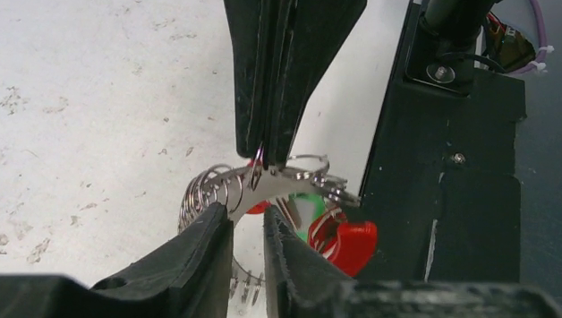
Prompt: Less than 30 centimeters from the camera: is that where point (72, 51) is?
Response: No

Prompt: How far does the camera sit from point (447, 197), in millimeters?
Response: Around 349 millimeters

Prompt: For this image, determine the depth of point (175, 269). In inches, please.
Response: Around 3 inches

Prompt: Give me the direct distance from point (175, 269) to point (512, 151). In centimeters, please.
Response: Around 39 centimeters

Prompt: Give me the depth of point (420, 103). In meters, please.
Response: Around 0.41 meters

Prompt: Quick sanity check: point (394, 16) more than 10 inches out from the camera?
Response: Yes

